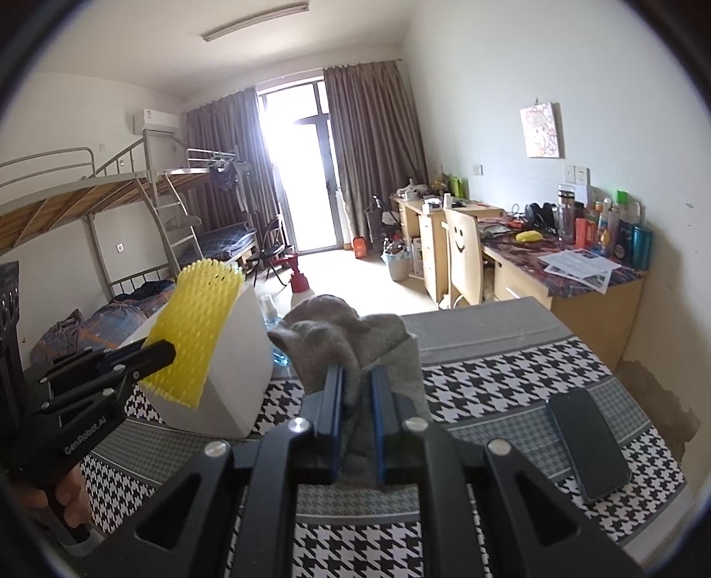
Q1. I'd like the distance from the camera to point (229, 511).
A1. About 0.05 meters.

Q2. For this image, is point (533, 134) less than 0.7 meters away from the camera? (yes/no)
A2. No.

Q3. Work out how far point (241, 131) is from the camera's viewpoint.
A3. It's about 3.02 meters away.

Q4. i need the depth for point (372, 306)
A4. Maybe 2.27 meters.

